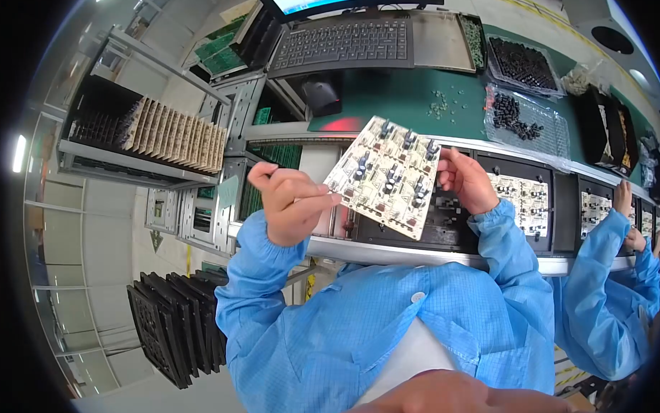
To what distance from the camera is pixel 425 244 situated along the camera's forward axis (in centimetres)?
44.1

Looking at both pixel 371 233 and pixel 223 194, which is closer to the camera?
pixel 371 233

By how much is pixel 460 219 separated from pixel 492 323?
280 millimetres

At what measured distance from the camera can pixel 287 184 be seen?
0.235 meters

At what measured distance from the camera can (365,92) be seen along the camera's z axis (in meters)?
0.514

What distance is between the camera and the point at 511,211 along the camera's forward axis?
0.279 m

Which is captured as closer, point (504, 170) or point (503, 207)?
point (503, 207)

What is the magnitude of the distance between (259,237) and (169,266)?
7.459 ft

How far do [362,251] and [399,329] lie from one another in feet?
0.919

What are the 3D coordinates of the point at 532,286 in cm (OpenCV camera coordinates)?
(36.5, 14.9, 25.2)

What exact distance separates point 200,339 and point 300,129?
0.647 meters

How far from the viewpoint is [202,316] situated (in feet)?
1.560

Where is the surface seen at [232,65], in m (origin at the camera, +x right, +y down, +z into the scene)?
(-0.397, -0.556, 0.682)

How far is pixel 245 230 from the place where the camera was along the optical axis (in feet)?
1.076

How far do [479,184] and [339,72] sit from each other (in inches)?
18.46

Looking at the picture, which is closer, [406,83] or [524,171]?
[524,171]

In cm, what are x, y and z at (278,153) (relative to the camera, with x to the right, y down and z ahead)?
(-21.5, -21.8, 87.6)

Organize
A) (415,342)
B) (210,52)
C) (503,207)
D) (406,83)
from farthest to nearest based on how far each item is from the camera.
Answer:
(210,52) → (406,83) → (503,207) → (415,342)

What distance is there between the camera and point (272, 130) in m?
0.579

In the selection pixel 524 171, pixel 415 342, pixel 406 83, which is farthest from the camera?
pixel 406 83

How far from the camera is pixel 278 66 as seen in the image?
1.298ft

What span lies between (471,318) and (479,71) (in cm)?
58.0

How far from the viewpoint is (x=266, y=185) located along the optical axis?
265mm
